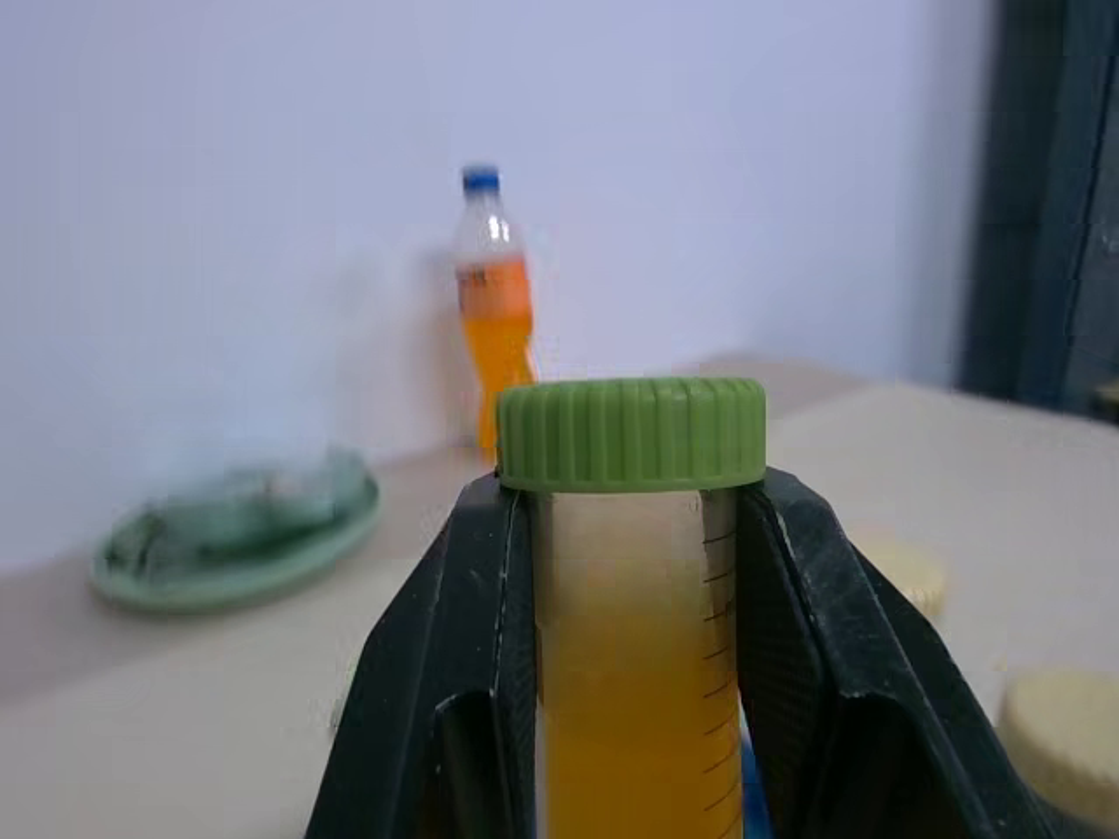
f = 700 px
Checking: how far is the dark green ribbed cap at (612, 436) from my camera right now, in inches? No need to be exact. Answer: ~3 in.
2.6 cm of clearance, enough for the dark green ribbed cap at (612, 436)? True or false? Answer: True.
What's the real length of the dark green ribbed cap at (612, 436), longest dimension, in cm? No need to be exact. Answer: ~3 cm.
